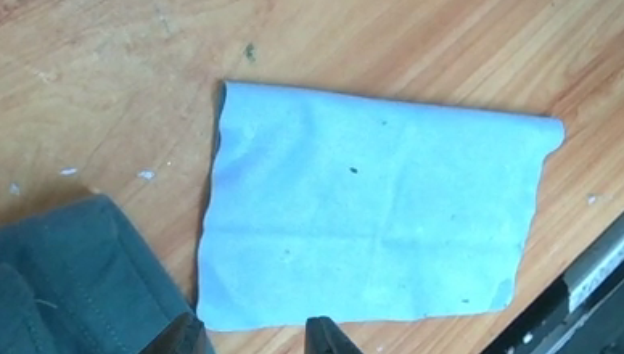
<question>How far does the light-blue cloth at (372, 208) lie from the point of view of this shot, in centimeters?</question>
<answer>22.9 centimeters</answer>
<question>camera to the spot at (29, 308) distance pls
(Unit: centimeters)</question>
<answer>14.6 centimeters</answer>
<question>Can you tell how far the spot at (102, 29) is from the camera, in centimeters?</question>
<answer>17.2 centimeters</answer>
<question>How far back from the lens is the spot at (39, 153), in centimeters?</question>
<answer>17.0 centimeters</answer>
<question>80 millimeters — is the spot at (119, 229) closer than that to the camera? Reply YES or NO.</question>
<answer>NO</answer>
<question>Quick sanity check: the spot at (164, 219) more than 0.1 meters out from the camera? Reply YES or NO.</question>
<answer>YES</answer>
